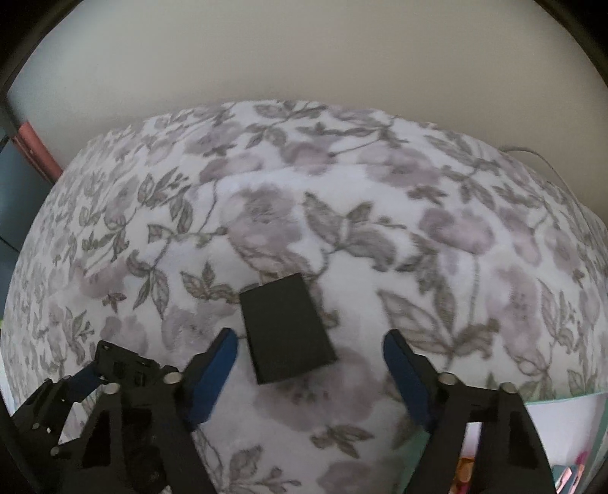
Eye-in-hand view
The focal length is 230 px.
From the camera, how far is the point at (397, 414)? 11.3 centimetres
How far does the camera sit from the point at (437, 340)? 12.8 centimetres
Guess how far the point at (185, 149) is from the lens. 23.4 centimetres
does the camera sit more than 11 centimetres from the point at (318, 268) Yes
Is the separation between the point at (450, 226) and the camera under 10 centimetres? No
